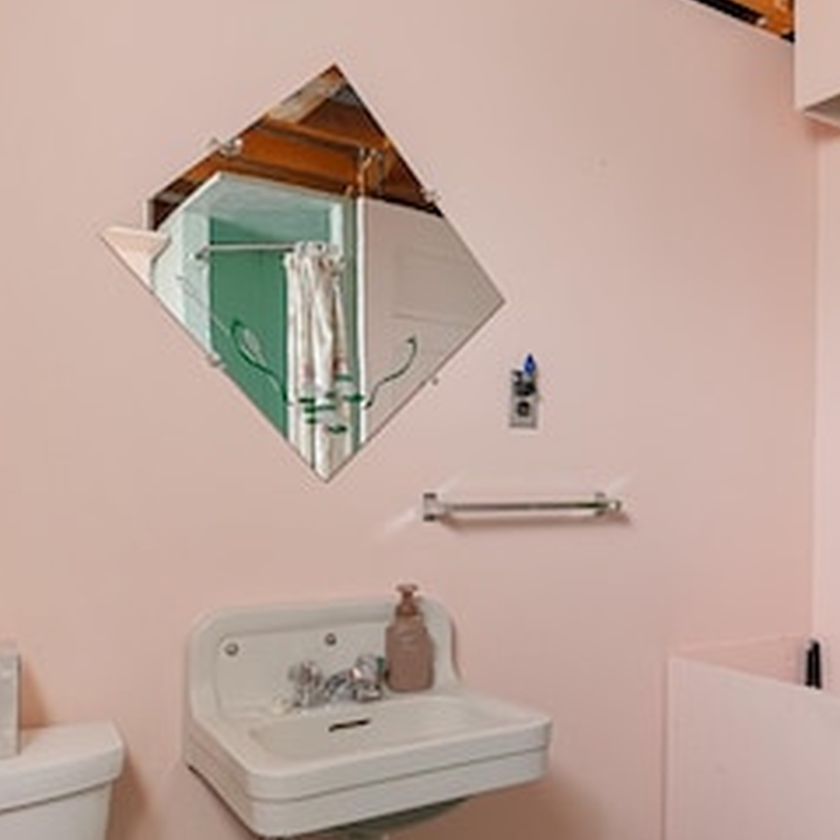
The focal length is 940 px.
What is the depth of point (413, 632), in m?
1.679
